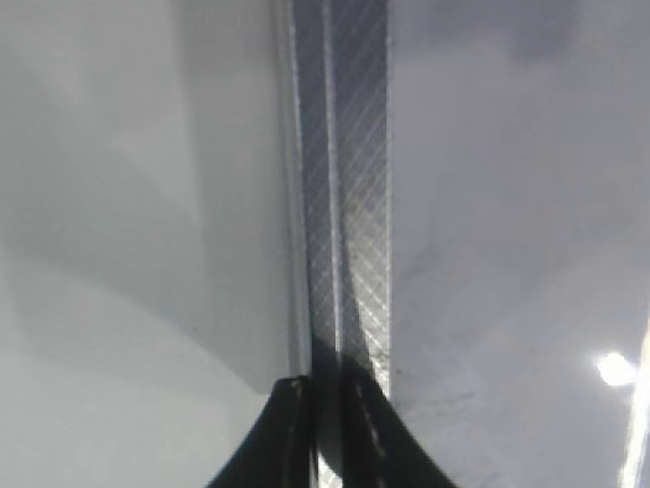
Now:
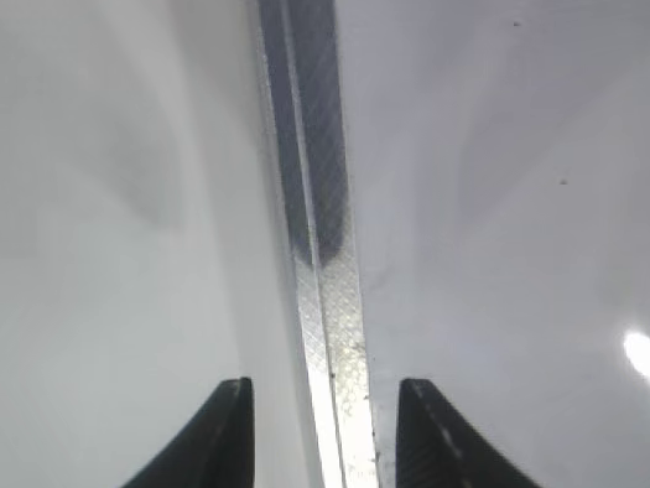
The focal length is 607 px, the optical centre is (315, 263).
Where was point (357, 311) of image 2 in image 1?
[383, 307]
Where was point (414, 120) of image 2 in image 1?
[488, 41]
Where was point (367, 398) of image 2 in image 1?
hidden
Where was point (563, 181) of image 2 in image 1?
out of view
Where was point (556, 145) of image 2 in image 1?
out of view
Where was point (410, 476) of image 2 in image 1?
on the gripper
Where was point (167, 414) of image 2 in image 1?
[117, 431]
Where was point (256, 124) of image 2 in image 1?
[265, 30]
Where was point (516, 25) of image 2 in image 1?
out of view
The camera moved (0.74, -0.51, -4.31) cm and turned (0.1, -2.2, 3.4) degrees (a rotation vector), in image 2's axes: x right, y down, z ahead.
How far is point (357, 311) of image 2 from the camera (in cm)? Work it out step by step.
Match in image 1: (383, 307)
Lens distortion: small
With the camera's turn undone = (383, 307) rotated by (-0.1, 2.2, -3.4) degrees = (409, 303)
Disparity in x = 409 − 357 = 52 px
Pixels from centre = 409 − 315 = 94 px
Depth = (focal length × move right − pixels from centre × move ahead) ÷ disparity = (607 × 0.74 − 94 × (-4.31)) ÷ 52 = (449.18 − (-405.14)) ÷ 52 = 854.32 ÷ 52 = 16.4 cm
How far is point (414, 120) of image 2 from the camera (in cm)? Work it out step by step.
Match in image 1: (488, 41)
Lens distortion: small
With the camera's turn undone = (488, 41) rotated by (-0.1, 2.2, -3.4) degrees = (500, 29)
Disparity in y = 29 − 120 = -91 px
Pixels from centre = 29 − 263 = -234 px
Depth = (focal length × move down − pixels from centre × move ahead) ÷ disparity = (607 × (-0.51) − (-234) × (-4.31)) ÷ (-91) = (-309.57 − 1008.54) ÷ (-91) = -1318.11 ÷ (-91) = 14.5 cm
